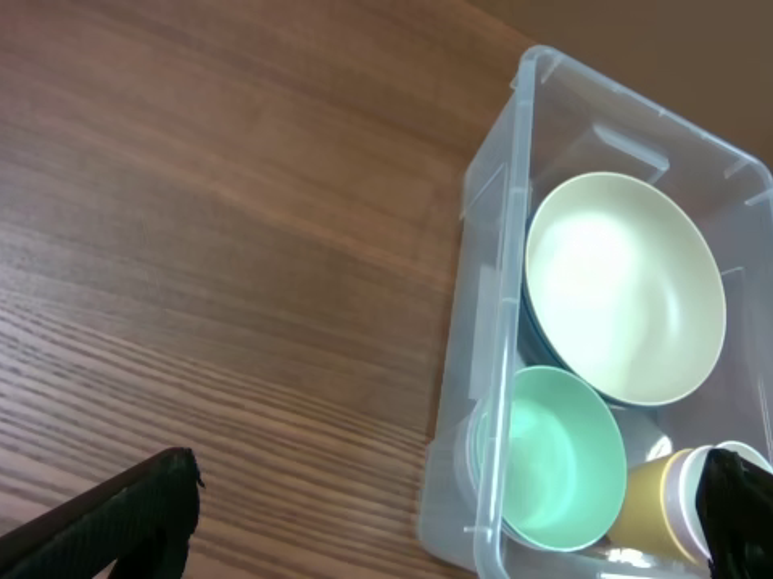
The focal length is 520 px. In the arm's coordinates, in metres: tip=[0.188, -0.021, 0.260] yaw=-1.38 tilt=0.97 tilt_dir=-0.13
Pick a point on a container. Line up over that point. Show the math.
Container: at (577, 126)
Where the gripper would land: (265, 515)
Error right in the image: about 0.205 m
Error up in the image: about 0.320 m
Image right, in the arm's axes = (cos(yaw), sin(yaw)) = (cos(-1.38), sin(-1.38)) = (0.190, -0.982)
Image up, in the arm's axes = (-sin(yaw), cos(yaw)) = (0.982, 0.190)
Move = error right * image right + error up * image up = 0.205 * (0.190, -0.982) + 0.320 * (0.982, 0.190) = (0.353, -0.141) m
New position = tip + move = (0.188, -0.021) + (0.353, -0.141) = (0.541, -0.162) m
Distance to move = sqrt(0.353^2 + (-0.141)^2) = 0.380 m
Lined up to begin with (within 0.02 m)? 0.380 >= 0.02, so no
